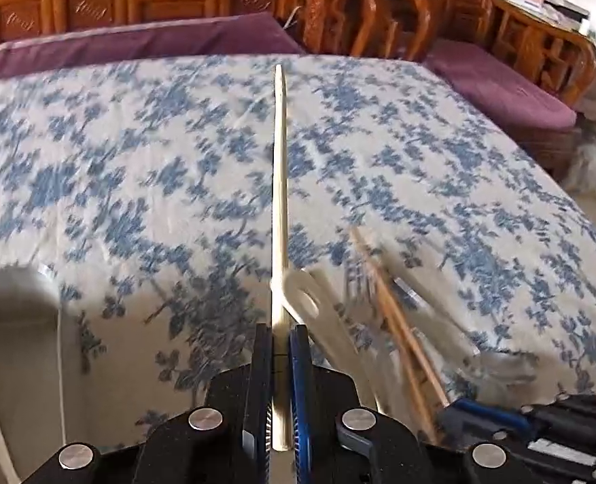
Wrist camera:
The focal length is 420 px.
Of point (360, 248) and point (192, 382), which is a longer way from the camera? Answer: point (360, 248)
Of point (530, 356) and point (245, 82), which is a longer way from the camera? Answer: point (245, 82)
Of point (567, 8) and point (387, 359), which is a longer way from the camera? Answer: point (567, 8)
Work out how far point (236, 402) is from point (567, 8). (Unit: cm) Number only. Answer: 196.7
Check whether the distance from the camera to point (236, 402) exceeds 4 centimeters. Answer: yes
